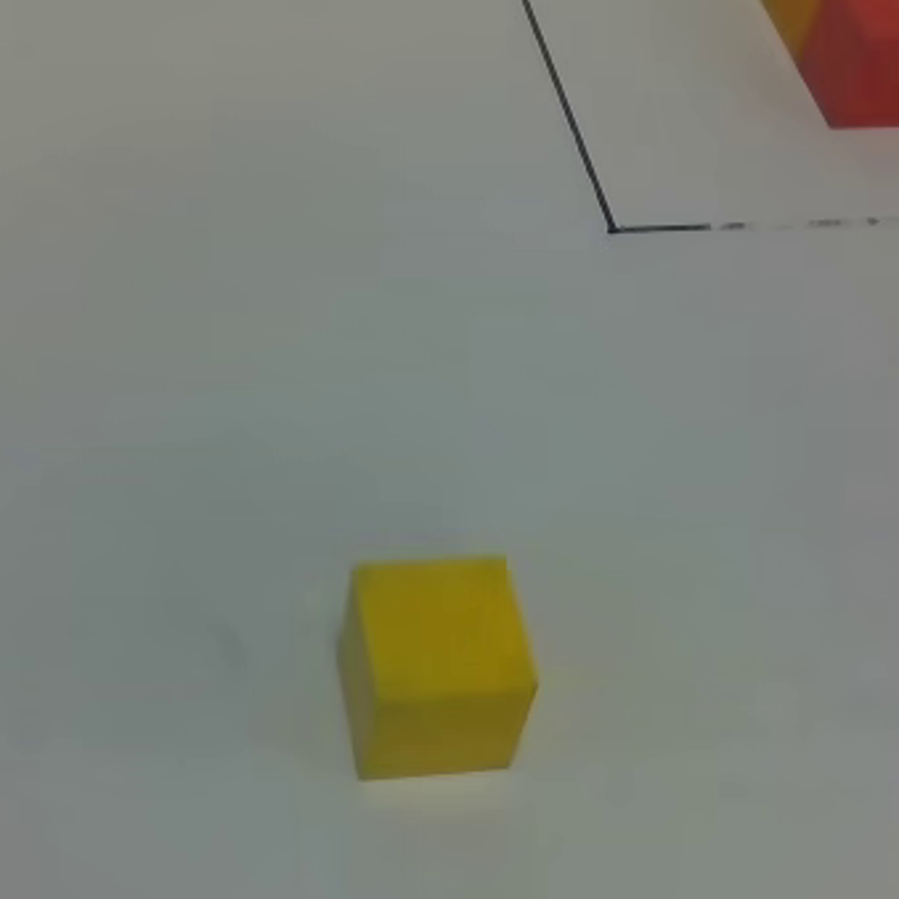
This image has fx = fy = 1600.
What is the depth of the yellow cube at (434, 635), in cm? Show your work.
Physical size ≈ 5.2 cm
Endpoints: (429, 562), (444, 771)
Size in pixels = √((444 - 429)² + (771 - 562)²) = 210 px
Depth = focal length × physical size / size in pixels = 1600 × 5.2 / 210 = 39.6 cm
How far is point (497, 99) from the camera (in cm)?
58.0
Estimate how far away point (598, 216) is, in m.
0.547
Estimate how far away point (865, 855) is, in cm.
40.1
